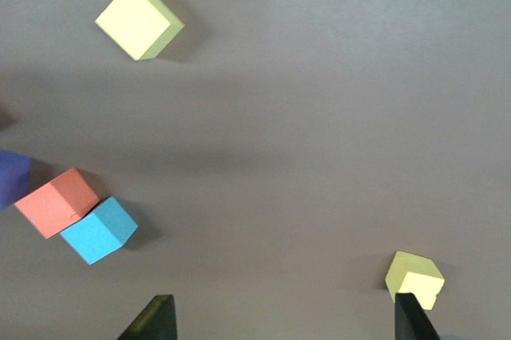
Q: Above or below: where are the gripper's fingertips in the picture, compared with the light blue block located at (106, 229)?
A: In the picture, the gripper's fingertips are below the light blue block located at (106, 229).
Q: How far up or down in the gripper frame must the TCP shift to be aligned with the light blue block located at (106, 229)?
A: Move the gripper 2.7 in down.
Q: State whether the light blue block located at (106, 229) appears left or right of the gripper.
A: Left!
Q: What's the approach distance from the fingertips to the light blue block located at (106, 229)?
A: Looks like 13.3 in.
